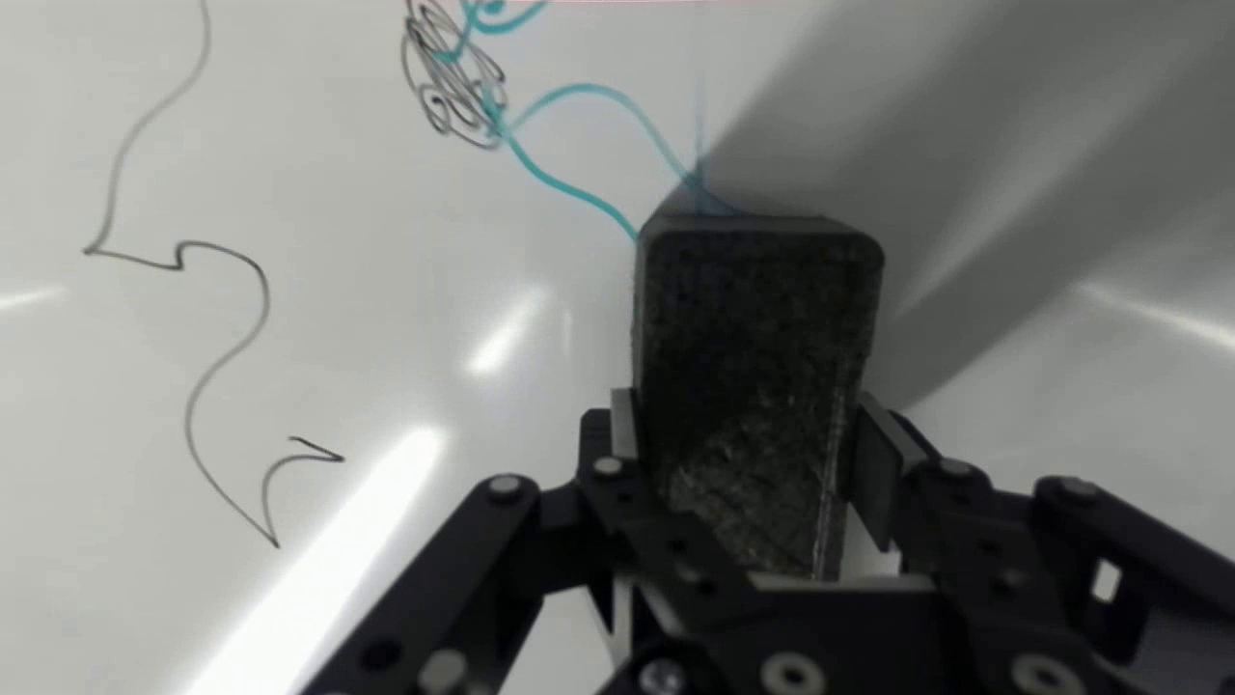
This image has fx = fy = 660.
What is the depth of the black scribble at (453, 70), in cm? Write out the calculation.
Real size ≈ 1.8 cm
Edges: (421, 103), (477, 48)
Size in the image = √((477 - 421)² + (103 - 48)²) = 78 px
Distance from the camera = focal length · real size / size in the image = 660 · 1.8 / 78 = 15.2 cm
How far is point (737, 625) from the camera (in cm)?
8.0
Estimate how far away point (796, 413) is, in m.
0.14
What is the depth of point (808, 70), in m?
0.14
